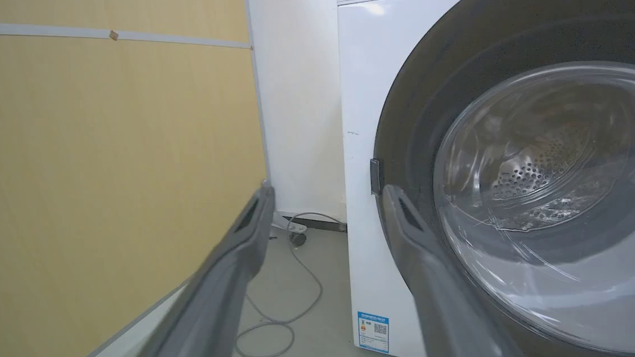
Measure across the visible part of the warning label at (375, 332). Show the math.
True span ≈ 6.9 cm
Opposite edges: (358, 332), (388, 332)
Span in pixels = 388 - 358 = 30 px
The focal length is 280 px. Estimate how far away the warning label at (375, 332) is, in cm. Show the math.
Depth = focal length × true span / span in pixels = 280 × 6.9 / 30 = 64.4 cm
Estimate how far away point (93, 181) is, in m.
0.599
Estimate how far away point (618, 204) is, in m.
0.399
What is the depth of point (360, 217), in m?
0.515
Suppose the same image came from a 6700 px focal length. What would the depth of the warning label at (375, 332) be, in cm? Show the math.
Depth = focal length × true span / span in pixels = 6700 × 6.9 / 30 = 1541.0 cm
